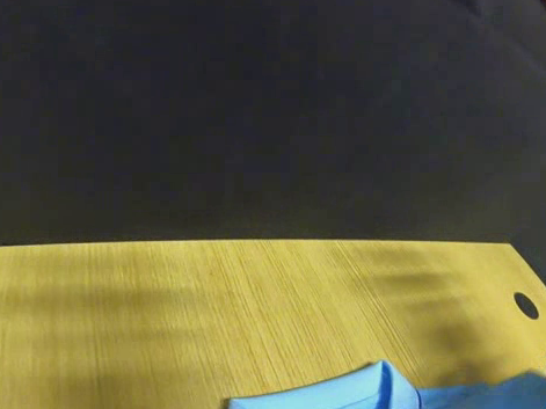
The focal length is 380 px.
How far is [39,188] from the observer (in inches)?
9.73

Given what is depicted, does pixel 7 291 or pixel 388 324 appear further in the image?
pixel 388 324

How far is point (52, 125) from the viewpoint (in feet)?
0.70

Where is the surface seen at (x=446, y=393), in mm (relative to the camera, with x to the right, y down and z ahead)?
(172, 182, 275)

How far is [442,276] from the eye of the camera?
448 millimetres

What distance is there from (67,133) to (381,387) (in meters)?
0.33

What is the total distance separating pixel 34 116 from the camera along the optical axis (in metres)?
0.20

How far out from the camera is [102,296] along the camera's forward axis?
0.28m

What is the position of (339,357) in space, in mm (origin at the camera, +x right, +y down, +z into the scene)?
(62, 145, 292)

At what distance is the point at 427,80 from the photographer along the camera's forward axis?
261mm

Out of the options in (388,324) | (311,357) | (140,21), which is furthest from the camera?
(388,324)

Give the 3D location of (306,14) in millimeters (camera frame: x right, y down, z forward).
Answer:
(27, -137, 205)

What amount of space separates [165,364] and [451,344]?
0.30 meters

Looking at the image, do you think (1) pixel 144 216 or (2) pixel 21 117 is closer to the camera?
(2) pixel 21 117

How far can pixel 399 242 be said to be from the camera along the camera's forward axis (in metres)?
0.48

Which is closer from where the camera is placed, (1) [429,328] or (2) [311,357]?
(2) [311,357]

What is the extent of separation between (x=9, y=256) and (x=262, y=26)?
301 mm

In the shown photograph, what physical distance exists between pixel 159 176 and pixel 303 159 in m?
0.12

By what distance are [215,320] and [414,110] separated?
0.854 feet

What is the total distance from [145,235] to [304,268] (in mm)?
165

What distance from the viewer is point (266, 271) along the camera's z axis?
1.177 feet

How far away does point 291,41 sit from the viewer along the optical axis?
0.718ft

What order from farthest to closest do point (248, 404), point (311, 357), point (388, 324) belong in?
point (388, 324) → point (311, 357) → point (248, 404)
